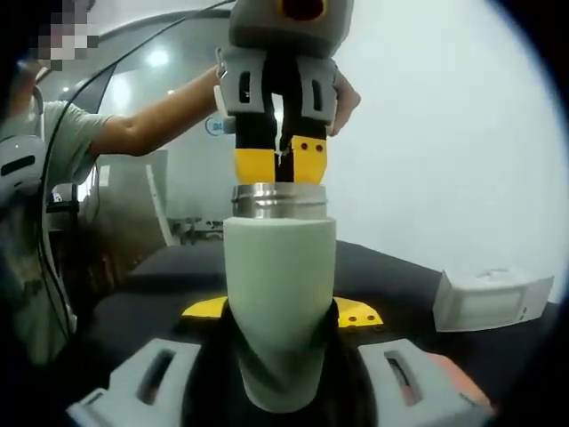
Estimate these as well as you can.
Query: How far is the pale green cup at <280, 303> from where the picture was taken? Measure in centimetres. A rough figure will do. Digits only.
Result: 7
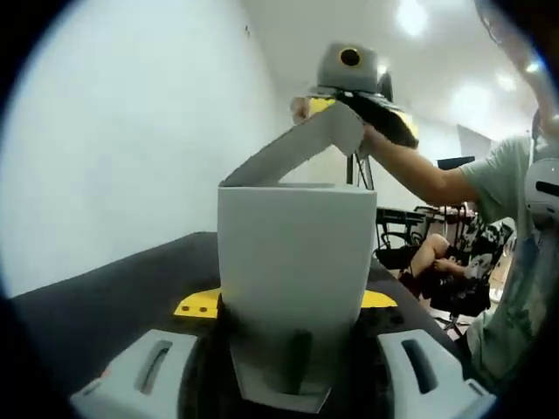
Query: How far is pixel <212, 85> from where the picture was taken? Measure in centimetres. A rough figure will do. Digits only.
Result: 76
